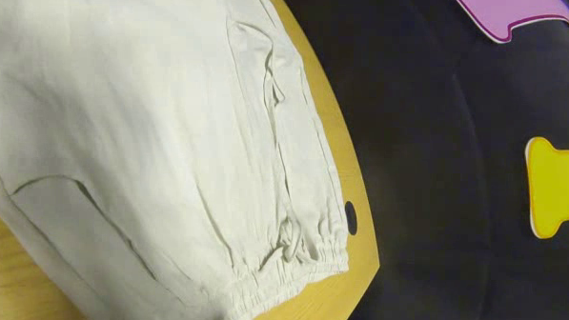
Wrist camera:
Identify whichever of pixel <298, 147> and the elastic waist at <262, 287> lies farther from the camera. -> pixel <298, 147>
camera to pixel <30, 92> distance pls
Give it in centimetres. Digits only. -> 9.8
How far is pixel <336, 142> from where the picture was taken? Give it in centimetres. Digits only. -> 50.5
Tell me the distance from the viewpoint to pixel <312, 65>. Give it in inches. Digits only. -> 21.7
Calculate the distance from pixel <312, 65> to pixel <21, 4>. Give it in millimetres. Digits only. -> 500
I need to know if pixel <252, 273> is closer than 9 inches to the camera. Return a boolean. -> true
